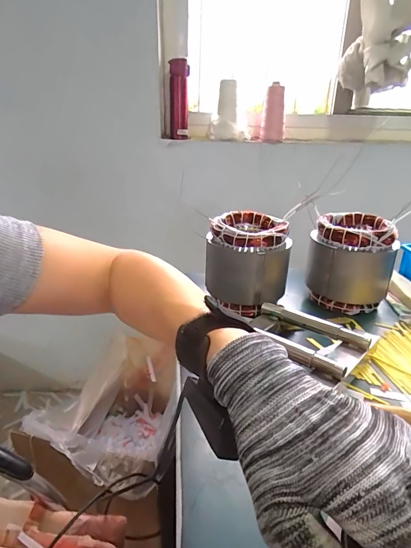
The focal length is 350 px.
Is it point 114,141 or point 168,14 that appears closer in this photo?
point 168,14

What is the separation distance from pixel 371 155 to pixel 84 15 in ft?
4.65

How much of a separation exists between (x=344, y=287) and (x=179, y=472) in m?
0.59

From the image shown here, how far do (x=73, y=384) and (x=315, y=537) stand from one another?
4.886 ft

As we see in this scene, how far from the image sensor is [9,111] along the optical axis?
2001 millimetres

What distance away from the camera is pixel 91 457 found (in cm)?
67.7

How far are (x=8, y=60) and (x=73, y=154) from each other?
0.57 metres

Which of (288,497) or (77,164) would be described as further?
(77,164)

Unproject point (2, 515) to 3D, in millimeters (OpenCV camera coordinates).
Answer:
(-316, 375, 539)

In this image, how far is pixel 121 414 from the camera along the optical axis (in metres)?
1.15

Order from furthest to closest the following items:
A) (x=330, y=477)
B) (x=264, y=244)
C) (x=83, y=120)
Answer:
(x=83, y=120), (x=264, y=244), (x=330, y=477)

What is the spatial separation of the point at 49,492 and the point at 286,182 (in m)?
1.00

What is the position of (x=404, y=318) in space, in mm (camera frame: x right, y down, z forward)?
(371, 82, 646)

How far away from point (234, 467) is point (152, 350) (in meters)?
0.82

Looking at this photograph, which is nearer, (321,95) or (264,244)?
(264,244)

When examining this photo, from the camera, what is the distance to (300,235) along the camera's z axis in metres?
0.78

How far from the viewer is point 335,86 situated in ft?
3.51

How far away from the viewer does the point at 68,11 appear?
5.292 ft

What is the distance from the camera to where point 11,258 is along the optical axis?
269 millimetres

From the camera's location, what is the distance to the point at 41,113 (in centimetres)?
197.4

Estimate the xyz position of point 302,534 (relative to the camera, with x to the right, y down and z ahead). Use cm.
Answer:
(4.0, 10.8, 14.4)

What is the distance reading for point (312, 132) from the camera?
1166 mm

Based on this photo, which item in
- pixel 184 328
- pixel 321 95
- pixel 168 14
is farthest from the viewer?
pixel 321 95
